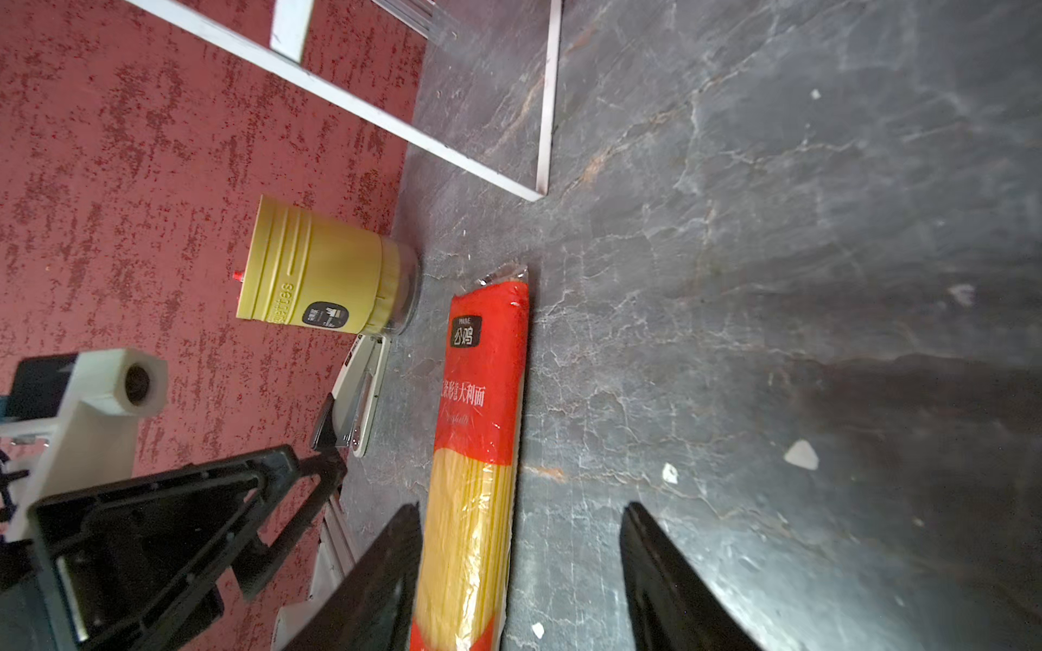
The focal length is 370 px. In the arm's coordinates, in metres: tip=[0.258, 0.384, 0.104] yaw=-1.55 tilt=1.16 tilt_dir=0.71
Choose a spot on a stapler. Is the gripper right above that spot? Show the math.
Stapler: at (349, 408)
Spot straight below the gripper: (697, 497)
Error right in the image ≈ -0.398 m
Error up in the image ≈ 0.059 m
Image right, in the arm's axes = (cos(yaw), sin(yaw)) = (cos(-1.55), sin(-1.55)) = (0.021, -1.000)
Image up, in the arm's axes = (-sin(yaw), cos(yaw)) = (1.000, 0.021)
Move = error right × image right + error up × image up = -0.398 × (0.021, -1.000) + 0.059 × (1.000, 0.021) = (0.051, 0.399) m
New position = tip + move = (0.258, 0.384) + (0.051, 0.399) = (0.309, 0.783) m
Length of the move = √(0.051² + 0.399²) = 0.402 m
Lined up (within 0.02 m)? 0.402 ≥ 0.02, so no
